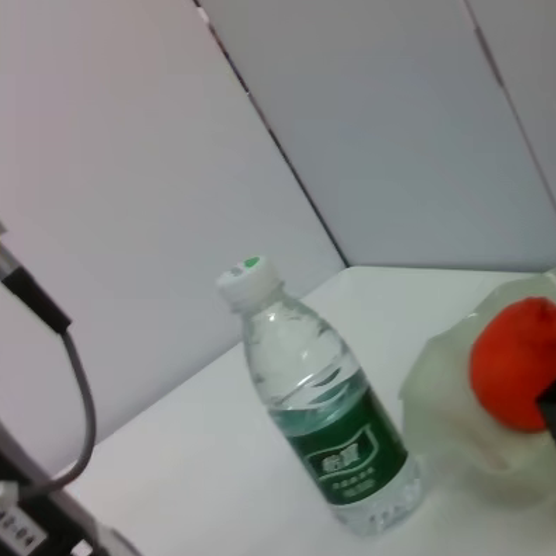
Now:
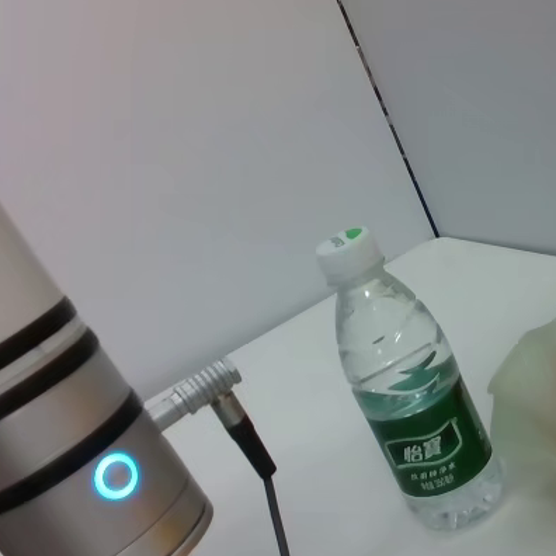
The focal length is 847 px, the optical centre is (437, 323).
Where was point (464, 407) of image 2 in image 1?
[375, 414]
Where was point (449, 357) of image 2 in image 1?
[358, 369]
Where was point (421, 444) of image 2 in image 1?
[339, 453]
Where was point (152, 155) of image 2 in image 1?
[50, 217]
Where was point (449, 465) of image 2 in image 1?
[368, 470]
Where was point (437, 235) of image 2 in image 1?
[347, 265]
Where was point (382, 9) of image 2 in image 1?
[264, 54]
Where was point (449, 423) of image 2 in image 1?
[363, 430]
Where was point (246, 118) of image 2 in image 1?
[142, 172]
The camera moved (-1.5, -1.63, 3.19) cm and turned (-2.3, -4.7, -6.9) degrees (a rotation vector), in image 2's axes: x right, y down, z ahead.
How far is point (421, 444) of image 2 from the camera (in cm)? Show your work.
Match in image 1: (339, 453)
Lens distortion: small
Without the rotation = (339, 453) rotated by (2.3, 4.7, 6.9) degrees = (396, 409)
Parallax in y = 409 - 444 = -35 px
Pixels from centre = 409 - 323 = 86 px
Depth = (focal length * move down - pixels from centre * move ahead) / parallax = (847 * (-1.63) - 86 * 3.19) / (-35) = (-1380.61 - 274.34) / (-35) = -1654.95 / (-35) = 47.3 cm
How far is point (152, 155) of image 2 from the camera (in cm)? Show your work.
Match in image 1: (50, 217)
Lens distortion: small
Without the rotation = (50, 217) rotated by (2.3, 4.7, 6.9) degrees = (146, 146)
Parallax in y = 146 - 155 = -9 px, too small to triangulate
Depth by eye ~ 85.3 cm
